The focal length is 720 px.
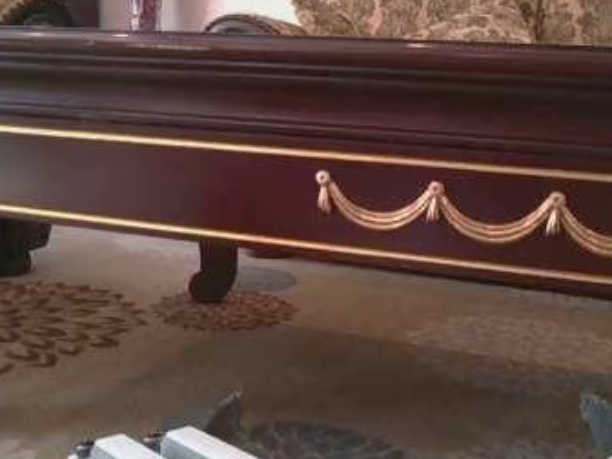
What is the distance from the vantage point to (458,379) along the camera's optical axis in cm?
119.0

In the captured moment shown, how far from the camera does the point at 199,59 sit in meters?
0.697

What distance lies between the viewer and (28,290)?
163.5cm

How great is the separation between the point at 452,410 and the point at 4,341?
80.2 cm

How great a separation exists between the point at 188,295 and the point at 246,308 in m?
0.160

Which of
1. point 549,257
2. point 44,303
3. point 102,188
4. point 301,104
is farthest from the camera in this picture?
point 44,303

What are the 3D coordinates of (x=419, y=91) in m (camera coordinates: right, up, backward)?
(0.103, 0.123, -0.636)

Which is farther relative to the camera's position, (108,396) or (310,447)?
(108,396)

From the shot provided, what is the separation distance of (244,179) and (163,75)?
5.12 inches

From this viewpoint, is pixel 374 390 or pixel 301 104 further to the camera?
pixel 374 390

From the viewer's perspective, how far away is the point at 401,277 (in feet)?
6.120

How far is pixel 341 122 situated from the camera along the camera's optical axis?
676 mm

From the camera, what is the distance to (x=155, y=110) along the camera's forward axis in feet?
2.469

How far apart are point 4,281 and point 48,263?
0.195 metres

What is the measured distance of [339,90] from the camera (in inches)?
26.22

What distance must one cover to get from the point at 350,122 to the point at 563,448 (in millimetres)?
585

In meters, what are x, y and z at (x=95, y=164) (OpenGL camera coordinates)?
(-0.225, 0.070, -0.800)

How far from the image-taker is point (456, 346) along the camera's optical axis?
53.51 inches

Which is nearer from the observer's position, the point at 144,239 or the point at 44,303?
the point at 44,303

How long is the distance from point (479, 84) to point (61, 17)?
4.630 ft

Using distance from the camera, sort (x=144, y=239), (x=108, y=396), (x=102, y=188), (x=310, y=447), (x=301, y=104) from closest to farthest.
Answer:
(x=301, y=104), (x=102, y=188), (x=310, y=447), (x=108, y=396), (x=144, y=239)

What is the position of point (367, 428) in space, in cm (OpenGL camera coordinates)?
(8.8, -28.4, -100.6)

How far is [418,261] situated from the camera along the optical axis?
0.679 m
